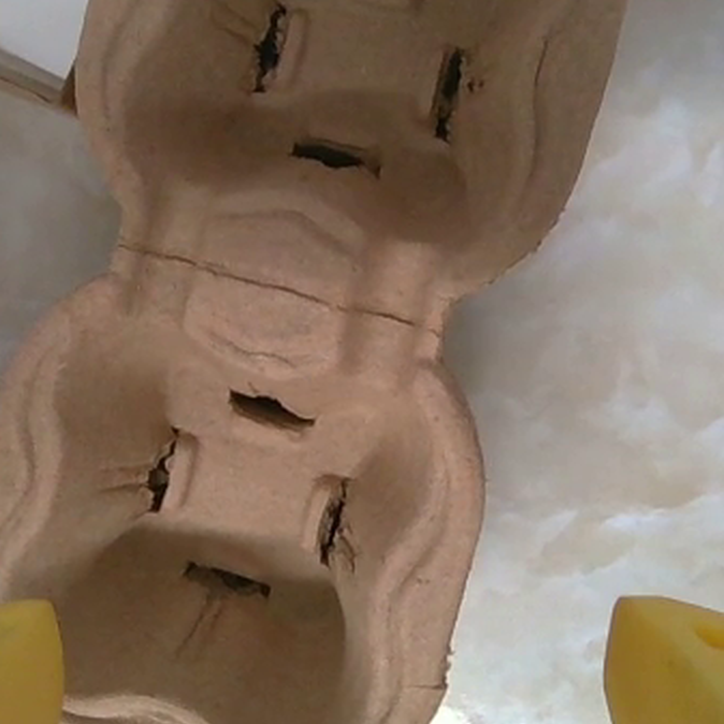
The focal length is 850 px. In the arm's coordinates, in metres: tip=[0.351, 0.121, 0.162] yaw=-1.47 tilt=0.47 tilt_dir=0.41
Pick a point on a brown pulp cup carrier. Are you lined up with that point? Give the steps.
Brown pulp cup carrier: at (355, 11)
Spot straight below the gripper: (394, 484)
Error right in the picture ≈ -0.011 m
Error up in the picture ≈ 0.110 m
Picture right, in the arm's axes = (cos(yaw), sin(yaw)) = (cos(-1.47), sin(-1.47)) = (0.101, -0.995)
Picture up, in the arm's axes = (-sin(yaw), cos(yaw)) = (0.995, 0.101)
Move = error right · picture right + error up · picture up = -0.011 · (0.101, -0.995) + 0.110 · (0.995, 0.101) = (0.108, 0.022) m
New position = tip + move = (0.351, 0.121) + (0.108, 0.022) = (0.459, 0.143) m
Distance to move = √(0.108² + 0.022²) = 0.110 m
Lined up (within 0.02 m)? 0.110 ≥ 0.02, so no
